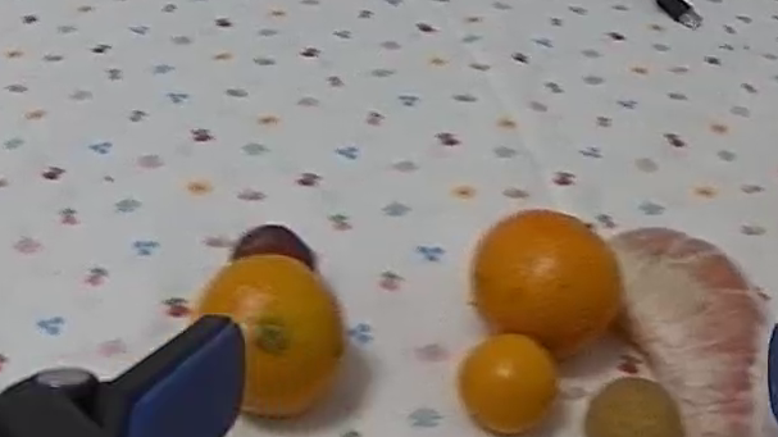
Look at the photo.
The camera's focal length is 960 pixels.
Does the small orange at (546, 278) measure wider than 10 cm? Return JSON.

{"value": false}

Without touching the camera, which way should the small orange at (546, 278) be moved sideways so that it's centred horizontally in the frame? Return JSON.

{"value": "left"}

